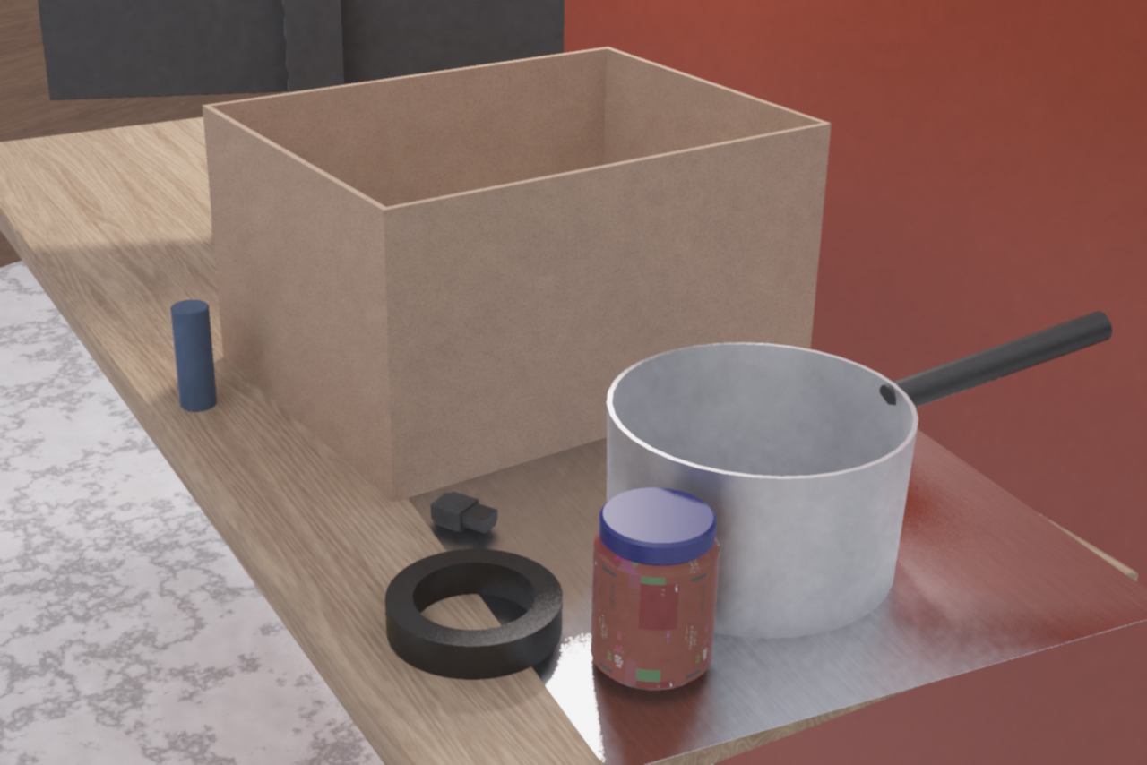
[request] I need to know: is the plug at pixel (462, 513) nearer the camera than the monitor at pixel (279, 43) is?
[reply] Yes.
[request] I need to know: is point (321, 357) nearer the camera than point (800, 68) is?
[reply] Yes.
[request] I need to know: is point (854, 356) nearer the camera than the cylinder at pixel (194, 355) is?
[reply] No.
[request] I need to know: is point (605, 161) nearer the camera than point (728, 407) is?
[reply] No.
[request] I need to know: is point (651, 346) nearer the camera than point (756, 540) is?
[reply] No.
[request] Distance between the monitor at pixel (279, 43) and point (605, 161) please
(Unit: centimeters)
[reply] Approximately 36 centimetres.
